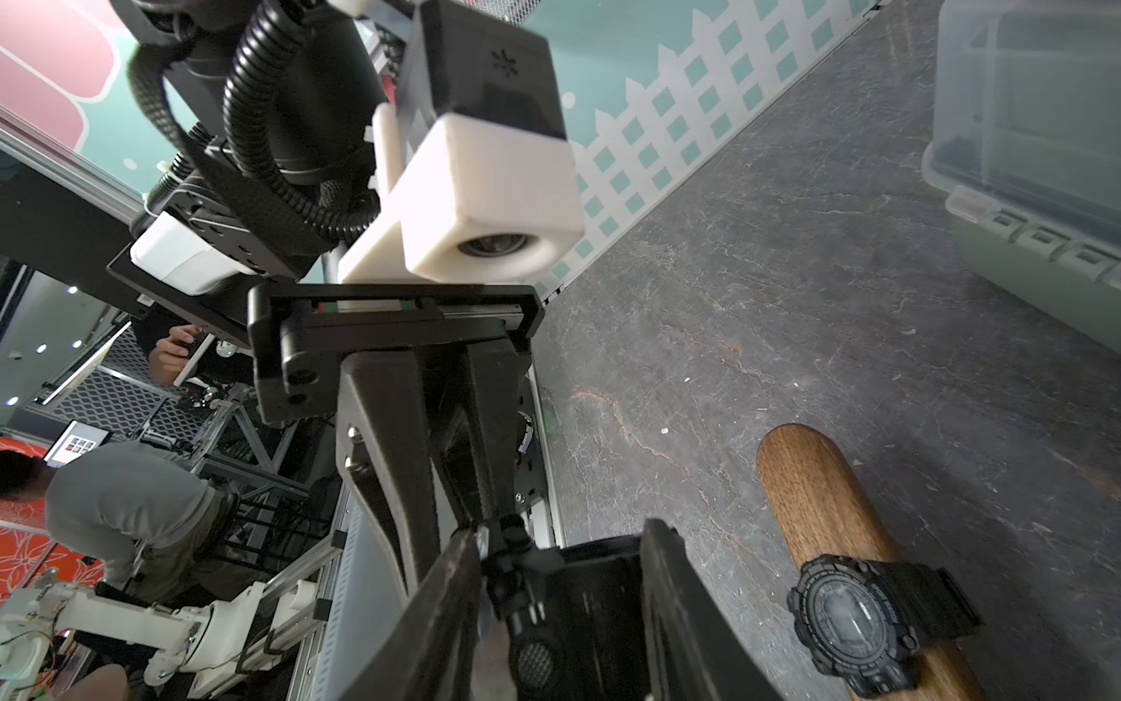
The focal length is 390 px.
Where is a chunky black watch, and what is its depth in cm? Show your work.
Position in the image: (870, 609)
Endpoints: (816, 667), (922, 565)
Size in pixels = √((922 − 816)² + (667 − 565)²) = 147 px
Physical size ≈ 7.1 cm
Depth = focal length × physical size ÷ size in pixels = 390 × 7.1 ÷ 147 = 18.8 cm
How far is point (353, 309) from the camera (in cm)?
12.6
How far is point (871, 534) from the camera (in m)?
0.212
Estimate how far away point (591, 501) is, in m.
0.446
